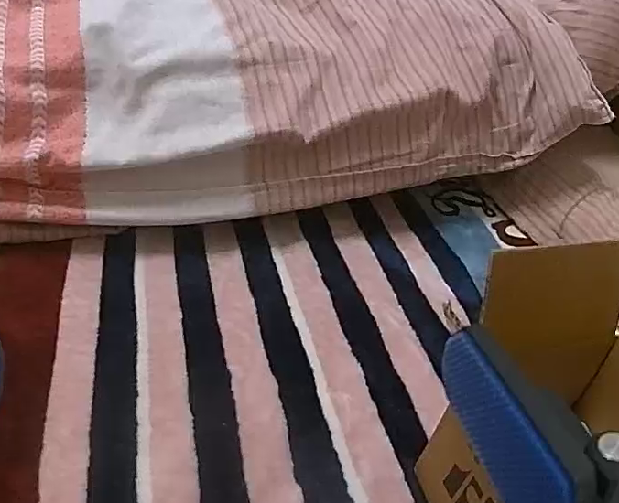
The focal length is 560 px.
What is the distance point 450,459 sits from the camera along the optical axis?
1.105 ft

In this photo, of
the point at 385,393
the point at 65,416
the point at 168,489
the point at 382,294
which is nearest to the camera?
the point at 168,489

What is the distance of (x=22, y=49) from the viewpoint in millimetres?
489

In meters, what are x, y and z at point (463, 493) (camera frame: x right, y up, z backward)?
(0.099, -0.152, -0.320)

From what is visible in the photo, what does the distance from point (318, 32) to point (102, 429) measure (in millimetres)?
474

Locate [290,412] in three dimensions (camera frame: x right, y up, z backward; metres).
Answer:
(-0.011, -0.121, -0.413)

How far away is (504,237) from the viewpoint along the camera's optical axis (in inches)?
26.01

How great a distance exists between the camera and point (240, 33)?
1.865 feet

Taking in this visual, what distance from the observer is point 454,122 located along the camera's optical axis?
60.3cm

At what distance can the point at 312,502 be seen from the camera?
0.35 meters

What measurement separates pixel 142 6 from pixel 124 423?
43.7 centimetres

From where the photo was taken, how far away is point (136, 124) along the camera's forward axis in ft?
1.68

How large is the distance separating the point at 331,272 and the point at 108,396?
26.1 cm

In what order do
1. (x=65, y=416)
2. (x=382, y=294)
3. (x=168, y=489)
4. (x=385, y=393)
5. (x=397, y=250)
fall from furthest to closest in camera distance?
(x=397, y=250) → (x=382, y=294) → (x=385, y=393) → (x=65, y=416) → (x=168, y=489)

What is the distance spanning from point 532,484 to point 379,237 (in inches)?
21.84

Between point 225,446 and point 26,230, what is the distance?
0.29m

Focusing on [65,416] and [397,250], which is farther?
[397,250]

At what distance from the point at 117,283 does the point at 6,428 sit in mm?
189

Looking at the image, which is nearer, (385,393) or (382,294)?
(385,393)

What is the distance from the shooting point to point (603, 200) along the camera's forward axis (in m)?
0.61

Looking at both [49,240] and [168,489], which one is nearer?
[168,489]

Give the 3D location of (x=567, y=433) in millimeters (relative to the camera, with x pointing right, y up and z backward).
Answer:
(44, -32, -85)

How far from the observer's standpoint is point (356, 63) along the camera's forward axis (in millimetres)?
586
